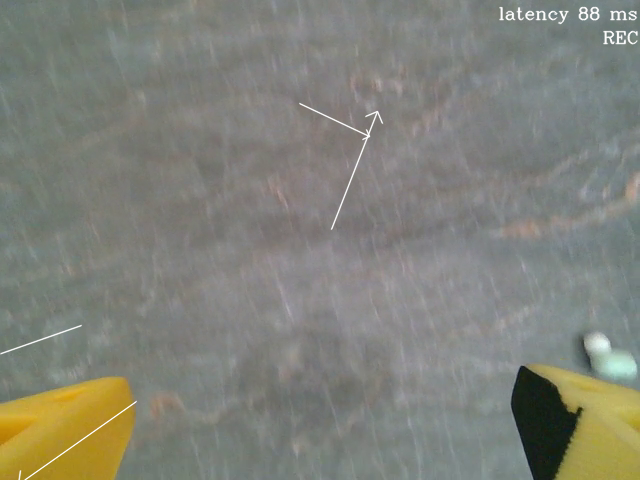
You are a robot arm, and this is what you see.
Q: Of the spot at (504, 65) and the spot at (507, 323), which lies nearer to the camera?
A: spot at (507, 323)
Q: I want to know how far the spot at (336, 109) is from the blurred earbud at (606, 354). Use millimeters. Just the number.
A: 215
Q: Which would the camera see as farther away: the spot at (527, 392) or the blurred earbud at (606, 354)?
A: blurred earbud at (606, 354)
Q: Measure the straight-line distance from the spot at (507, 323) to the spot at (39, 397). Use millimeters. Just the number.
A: 228
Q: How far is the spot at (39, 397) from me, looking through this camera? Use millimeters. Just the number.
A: 77
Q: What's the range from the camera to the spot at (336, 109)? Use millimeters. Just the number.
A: 262
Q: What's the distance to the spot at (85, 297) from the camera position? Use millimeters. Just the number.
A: 235
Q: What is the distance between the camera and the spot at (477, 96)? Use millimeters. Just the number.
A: 264
